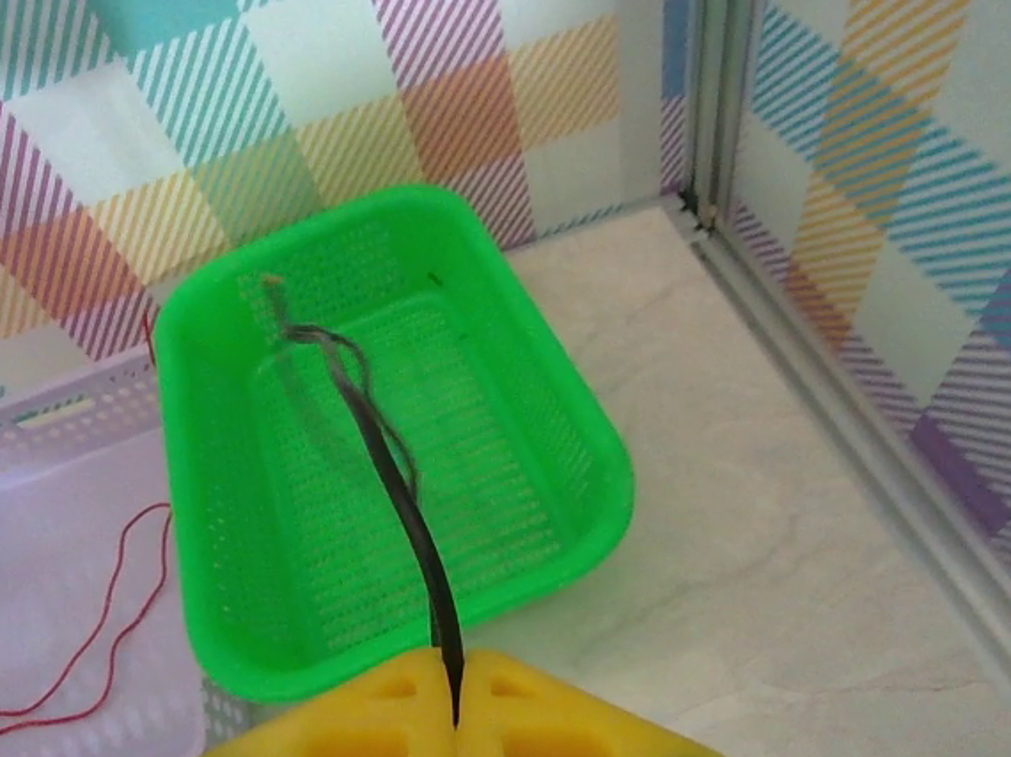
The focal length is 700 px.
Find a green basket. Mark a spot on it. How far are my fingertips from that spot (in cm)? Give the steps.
Where the fingertips would meet: at (455, 690), depth ≈ 9.3 cm
Green basket: at (300, 575), depth ≈ 49.3 cm
Forward = object depth - fingertip depth = 49.3 - 9.3 = 40.0 cm
Right of the fingertips ≈ -10.3 cm
Down from the fingertips ≈ 6.9 cm
Total distance = √(forward² + right² + down²) = √(40.0² + (-10.3)² + 6.9²) = 41.9 cm
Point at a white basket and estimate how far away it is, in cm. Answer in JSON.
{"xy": [13, 497], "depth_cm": 60.6}
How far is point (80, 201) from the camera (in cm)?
53.9
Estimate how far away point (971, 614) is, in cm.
39.5
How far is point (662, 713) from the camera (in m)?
0.40
